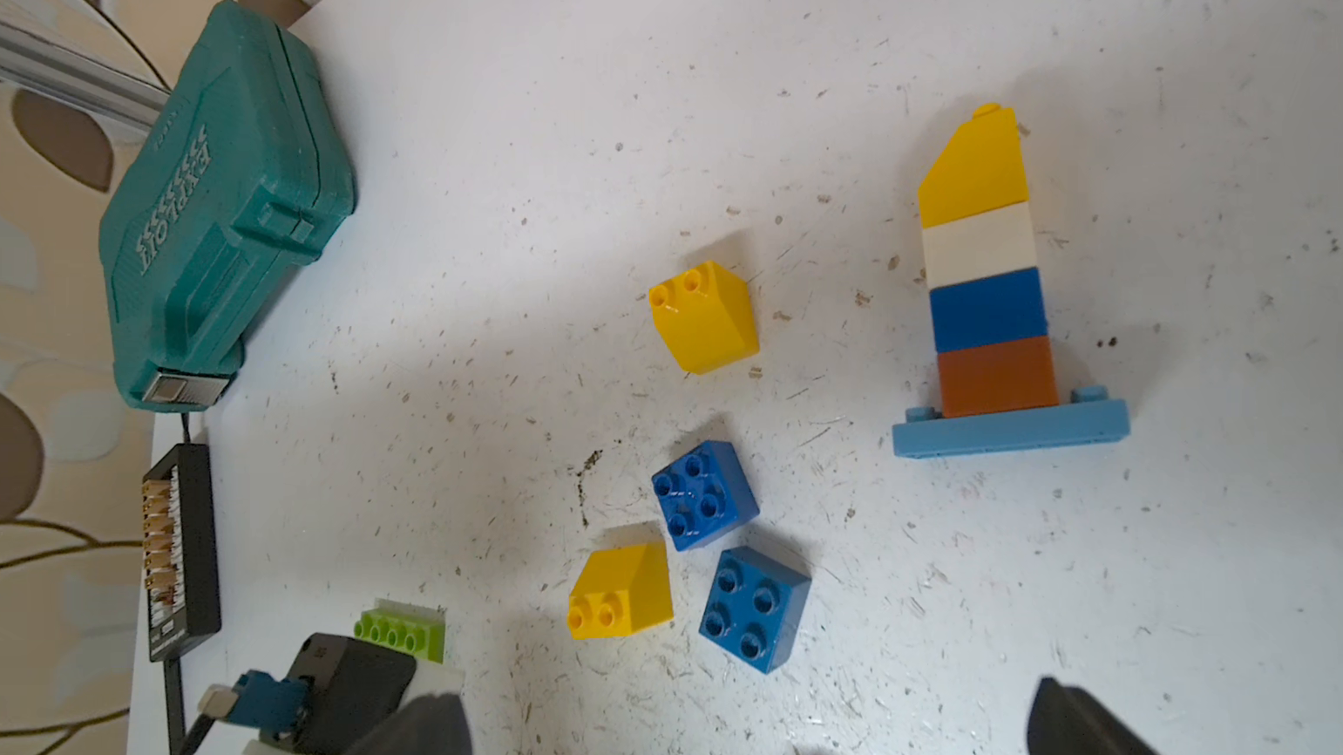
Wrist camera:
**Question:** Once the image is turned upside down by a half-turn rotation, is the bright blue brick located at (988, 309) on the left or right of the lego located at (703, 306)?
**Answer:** left

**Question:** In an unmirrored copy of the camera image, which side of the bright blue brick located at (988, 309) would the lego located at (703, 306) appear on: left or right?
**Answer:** left

